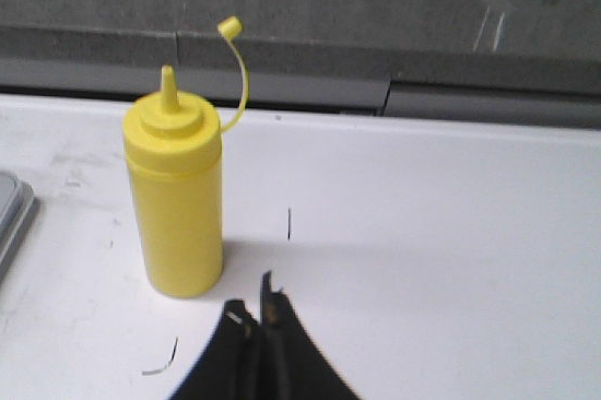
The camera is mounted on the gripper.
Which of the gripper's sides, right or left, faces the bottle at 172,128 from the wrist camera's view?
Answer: left
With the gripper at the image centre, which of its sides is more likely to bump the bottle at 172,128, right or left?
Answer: left
